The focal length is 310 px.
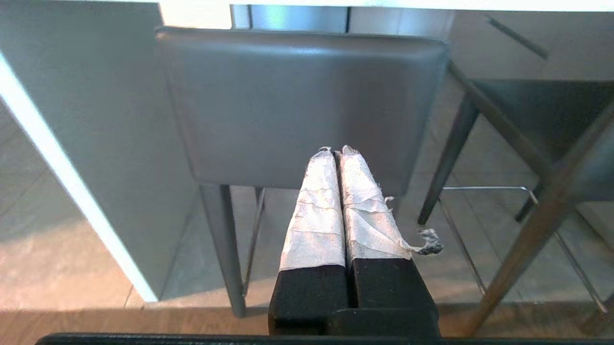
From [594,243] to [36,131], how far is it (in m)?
1.628

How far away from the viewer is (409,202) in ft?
4.129

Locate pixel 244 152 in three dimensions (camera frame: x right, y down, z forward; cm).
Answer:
(-10.0, -3.8, 49.2)

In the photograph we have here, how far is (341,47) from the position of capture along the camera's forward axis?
377 mm

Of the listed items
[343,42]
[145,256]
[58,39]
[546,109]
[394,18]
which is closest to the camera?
[343,42]

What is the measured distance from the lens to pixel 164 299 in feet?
3.068

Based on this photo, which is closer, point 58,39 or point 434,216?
point 58,39

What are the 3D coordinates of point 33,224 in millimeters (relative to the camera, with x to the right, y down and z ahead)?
(-1017, 177, 1144)

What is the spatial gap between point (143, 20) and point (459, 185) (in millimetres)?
1283

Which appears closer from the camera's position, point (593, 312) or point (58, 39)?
point (58, 39)

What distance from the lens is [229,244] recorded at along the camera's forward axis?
2.181 feet

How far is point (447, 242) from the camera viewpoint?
1.123 meters

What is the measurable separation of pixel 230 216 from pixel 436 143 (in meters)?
1.242

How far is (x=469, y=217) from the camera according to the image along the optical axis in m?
1.203

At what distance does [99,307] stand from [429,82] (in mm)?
1056

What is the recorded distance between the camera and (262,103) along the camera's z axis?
0.431 meters

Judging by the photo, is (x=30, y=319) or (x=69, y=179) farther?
(x=30, y=319)

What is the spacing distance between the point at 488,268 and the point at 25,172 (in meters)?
1.888

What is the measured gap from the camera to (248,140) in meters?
0.475

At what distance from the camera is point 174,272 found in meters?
1.005

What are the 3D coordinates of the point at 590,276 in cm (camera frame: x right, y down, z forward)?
(92.6, 33.0, 102.3)

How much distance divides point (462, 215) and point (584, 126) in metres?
0.617

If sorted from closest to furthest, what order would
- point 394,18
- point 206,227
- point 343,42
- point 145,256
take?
point 343,42, point 145,256, point 206,227, point 394,18
